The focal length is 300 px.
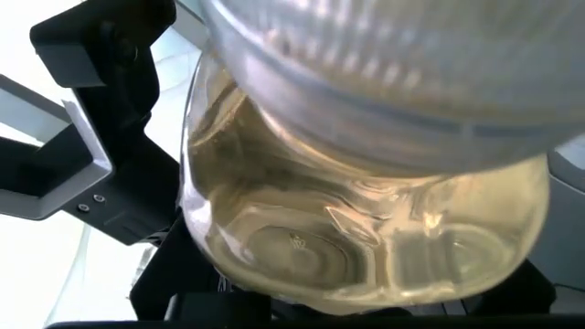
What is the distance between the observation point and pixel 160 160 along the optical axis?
228 mm

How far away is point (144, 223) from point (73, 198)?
0.169ft

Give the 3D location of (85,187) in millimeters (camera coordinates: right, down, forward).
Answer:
(-142, 18, 207)

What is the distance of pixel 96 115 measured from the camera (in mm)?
179

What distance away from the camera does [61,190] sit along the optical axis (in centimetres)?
21.3

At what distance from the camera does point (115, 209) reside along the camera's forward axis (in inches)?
8.95

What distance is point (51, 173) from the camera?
0.717 feet

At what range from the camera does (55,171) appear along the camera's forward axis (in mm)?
218

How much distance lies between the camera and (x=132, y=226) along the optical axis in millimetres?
240

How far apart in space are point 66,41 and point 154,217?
0.461 feet

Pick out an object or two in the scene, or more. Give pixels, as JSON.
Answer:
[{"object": "bottle", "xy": [366, 137]}]

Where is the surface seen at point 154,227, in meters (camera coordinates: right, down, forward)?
(-0.109, 0.052, 0.241)

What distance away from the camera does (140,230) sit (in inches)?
9.58
